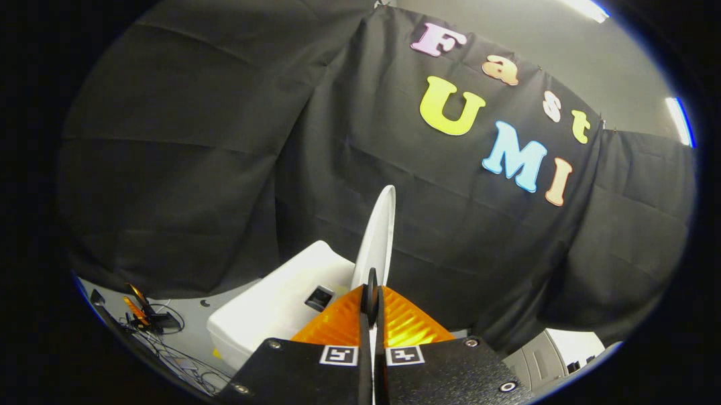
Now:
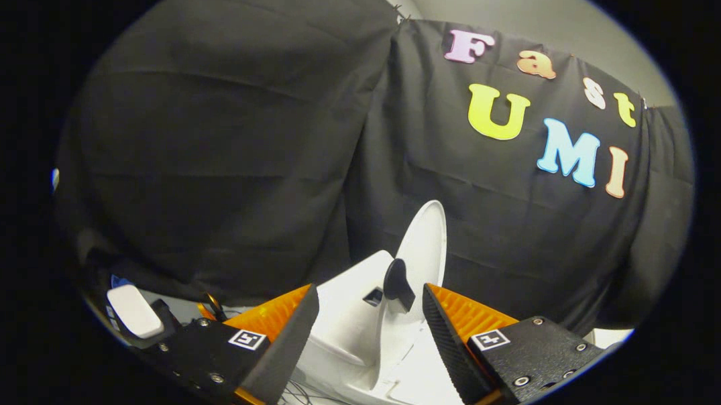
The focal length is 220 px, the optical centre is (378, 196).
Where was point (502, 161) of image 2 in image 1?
[447, 155]
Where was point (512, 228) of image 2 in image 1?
[450, 223]
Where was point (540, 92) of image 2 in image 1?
[498, 96]
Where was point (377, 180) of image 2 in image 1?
[312, 161]
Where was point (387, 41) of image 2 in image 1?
[357, 21]
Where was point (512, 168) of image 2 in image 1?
[456, 164]
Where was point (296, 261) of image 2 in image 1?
[219, 247]
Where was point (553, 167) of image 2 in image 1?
[497, 169]
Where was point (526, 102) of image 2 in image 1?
[482, 102]
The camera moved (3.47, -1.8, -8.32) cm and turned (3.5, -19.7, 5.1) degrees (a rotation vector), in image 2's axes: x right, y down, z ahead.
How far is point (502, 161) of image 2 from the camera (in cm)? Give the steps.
Match in image 1: (447, 155)
Lens distortion: too large to triangulate
Estimated depth ≈ 95.1 cm
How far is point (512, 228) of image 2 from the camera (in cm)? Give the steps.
Match in image 1: (450, 223)
Lens distortion: too large to triangulate
Estimated depth ≈ 92.6 cm
